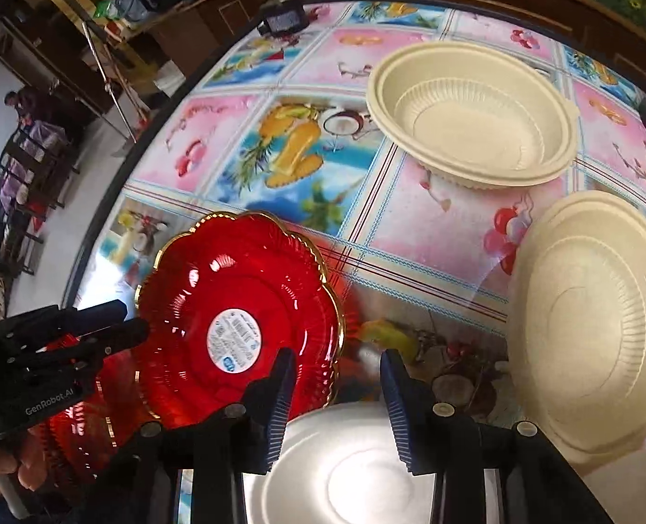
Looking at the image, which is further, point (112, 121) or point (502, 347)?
point (112, 121)

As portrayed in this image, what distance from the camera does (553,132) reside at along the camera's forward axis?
134mm

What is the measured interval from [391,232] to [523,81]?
169mm

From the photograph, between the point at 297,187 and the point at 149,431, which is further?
the point at 297,187

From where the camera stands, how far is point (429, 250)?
169mm

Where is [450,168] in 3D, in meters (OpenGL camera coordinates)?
(0.066, 0.051, -0.137)

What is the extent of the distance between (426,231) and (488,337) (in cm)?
7.6

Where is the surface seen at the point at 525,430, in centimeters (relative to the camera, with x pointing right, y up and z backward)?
(5.8, -4.8, -5.7)

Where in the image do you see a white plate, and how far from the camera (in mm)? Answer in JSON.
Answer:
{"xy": [348, 479], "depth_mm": 128}

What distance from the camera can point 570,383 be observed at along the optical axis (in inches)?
4.59

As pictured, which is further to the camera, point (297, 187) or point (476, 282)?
point (297, 187)

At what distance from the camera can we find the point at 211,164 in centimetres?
24.8

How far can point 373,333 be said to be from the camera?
0.16 metres

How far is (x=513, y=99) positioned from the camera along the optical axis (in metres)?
0.17

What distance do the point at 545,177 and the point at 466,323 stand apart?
9.7 cm

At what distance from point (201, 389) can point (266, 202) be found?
0.482 ft

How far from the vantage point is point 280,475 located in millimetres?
114

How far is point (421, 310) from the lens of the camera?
16.0 cm
